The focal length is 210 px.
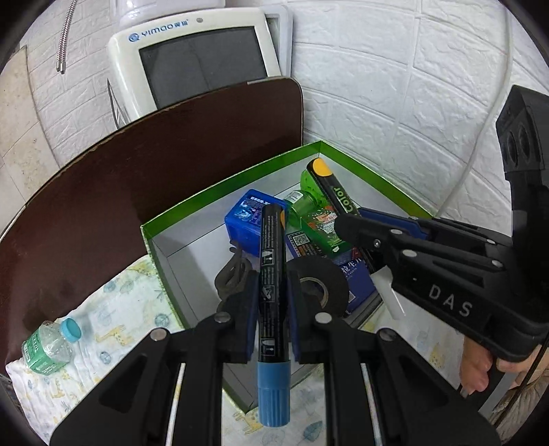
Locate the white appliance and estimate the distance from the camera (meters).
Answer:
(192,62), 0.172 meters

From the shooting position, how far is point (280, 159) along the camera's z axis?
265 mm

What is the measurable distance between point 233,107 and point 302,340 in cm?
21.9

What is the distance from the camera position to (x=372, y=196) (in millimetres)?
266

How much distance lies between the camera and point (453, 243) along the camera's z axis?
4.19 inches

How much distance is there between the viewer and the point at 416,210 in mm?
214

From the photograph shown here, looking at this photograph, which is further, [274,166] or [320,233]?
[274,166]

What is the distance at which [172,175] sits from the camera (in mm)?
197

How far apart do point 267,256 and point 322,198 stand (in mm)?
153

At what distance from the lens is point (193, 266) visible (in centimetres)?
23.4

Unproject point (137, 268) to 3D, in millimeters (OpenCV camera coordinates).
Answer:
(-168, 53, 212)

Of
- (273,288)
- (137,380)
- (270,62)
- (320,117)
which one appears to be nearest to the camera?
(137,380)

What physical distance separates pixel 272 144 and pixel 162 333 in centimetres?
25.9

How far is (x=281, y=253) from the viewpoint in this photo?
121 mm

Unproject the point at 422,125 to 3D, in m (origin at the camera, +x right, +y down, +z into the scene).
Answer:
(0.166, -0.111, 0.175)

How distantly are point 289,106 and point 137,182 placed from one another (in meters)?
0.206

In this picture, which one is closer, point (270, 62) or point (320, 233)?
point (320, 233)

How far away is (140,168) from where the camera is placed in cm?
16.6
